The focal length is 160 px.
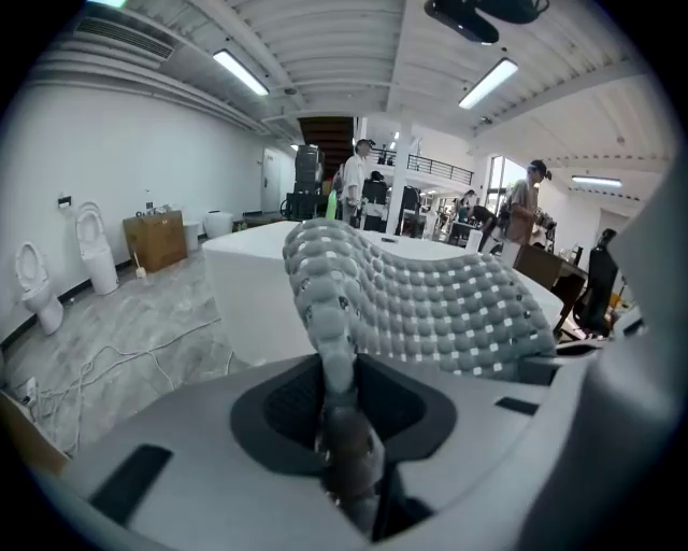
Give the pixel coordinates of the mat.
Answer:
(429, 302)

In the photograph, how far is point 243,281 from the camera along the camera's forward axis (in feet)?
1.52

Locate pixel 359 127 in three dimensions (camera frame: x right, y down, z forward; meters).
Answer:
(0.356, -3.222, 2.782)

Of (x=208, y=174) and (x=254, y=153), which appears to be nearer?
(x=208, y=174)

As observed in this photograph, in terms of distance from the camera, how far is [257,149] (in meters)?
3.26

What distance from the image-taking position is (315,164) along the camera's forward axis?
2962 millimetres

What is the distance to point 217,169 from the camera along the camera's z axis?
93.05 inches

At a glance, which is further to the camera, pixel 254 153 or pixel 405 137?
pixel 254 153

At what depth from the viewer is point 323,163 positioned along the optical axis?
3.20 m

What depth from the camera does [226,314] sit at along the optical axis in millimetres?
550

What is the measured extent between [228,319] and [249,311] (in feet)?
0.49

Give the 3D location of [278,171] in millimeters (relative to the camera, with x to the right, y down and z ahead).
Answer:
(-2073, -3356, 4497)

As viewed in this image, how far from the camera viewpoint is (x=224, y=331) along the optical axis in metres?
0.79

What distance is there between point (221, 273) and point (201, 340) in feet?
1.90

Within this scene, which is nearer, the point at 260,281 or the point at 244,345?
the point at 260,281

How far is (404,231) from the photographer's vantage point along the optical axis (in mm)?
3424

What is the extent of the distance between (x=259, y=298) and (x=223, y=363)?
19.20 inches

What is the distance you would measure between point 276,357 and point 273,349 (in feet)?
0.17
